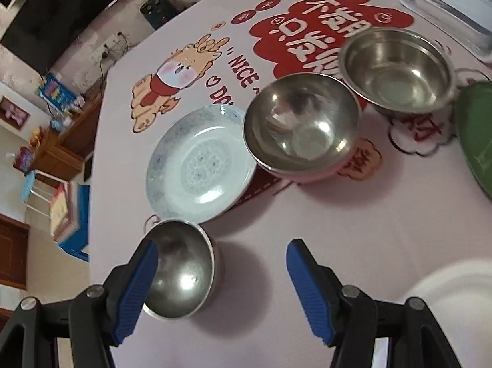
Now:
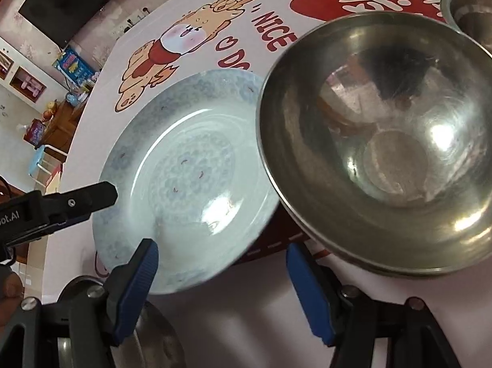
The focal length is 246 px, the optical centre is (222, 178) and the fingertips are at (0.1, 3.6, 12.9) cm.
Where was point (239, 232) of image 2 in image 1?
[239, 186]
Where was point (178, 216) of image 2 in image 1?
[204, 188]
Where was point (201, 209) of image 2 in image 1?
[217, 181]
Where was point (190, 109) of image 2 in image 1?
[200, 128]
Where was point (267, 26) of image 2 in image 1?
[239, 68]
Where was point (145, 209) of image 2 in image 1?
[181, 189]
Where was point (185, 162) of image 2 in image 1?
[202, 159]
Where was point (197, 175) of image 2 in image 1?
[211, 165]
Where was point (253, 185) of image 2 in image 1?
[244, 163]
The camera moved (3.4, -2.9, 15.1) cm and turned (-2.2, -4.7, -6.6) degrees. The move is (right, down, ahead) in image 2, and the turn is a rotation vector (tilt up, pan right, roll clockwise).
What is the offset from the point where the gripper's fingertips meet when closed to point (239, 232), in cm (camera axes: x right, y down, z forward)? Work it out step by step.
Match in image 1: (239, 186)
Lens distortion: small
With the camera's turn undone = (239, 186) rotated by (2.2, 4.7, 6.6) degrees = (259, 180)
Disparity in y = 180 - 232 = -52 px
Pixels from centre = 180 - 178 = 2 px
Depth = (focal length * move down - pixels from centre * move ahead) / disparity = (246 * (-2.9) - 2 * 15.1) / (-52) = (-713.4 - 30.2) / (-52) = -743.6 / (-52) = 14.3 cm
Right of the camera = (x - centre x) * depth / focal length = (239 - 222) * 14.3 / 246 = 1.0 cm
Down from the camera = (y - centre y) * depth / focal length = (232 - 178) * 14.3 / 246 = 3.1 cm
From the fingertips = (right, down, depth) - fingertips = (1.0, 3.1, 14.3) - (0.1, 3.6, 12.9) = (0.9, -0.5, 1.4) cm
Between the fingers? maybe
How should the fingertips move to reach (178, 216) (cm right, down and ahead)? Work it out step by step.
Match in image 1: (204, 188)
Lens distortion: small
With the camera's turn undone = (204, 188) rotated by (2.2, 4.7, 6.6) degrees = (224, 178)
Disparity in x = 224 - 178 = 46 px
Pixels from centre = 224 - 222 = 2 px
Depth = (focal length * move right - pixels from centre * move ahead) / disparity = (246 * 3.4 - 2 * 15.1) / 46 = (836.4 - 30.2) / 46 = 806.2 / 46 = 17.5 cm
Right of the camera = (x - centre x) * depth / focal length = (178 - 222) * 17.5 / 246 = -3.1 cm
Down from the camera = (y - centre y) * depth / focal length = (216 - 178) * 17.5 / 246 = 2.7 cm
From the fingertips = (right, down, depth) - fingertips = (-3.1, 2.7, 17.5) - (0.1, 3.6, 12.9) = (-3.2, -0.9, 4.6) cm
Between the fingers? no
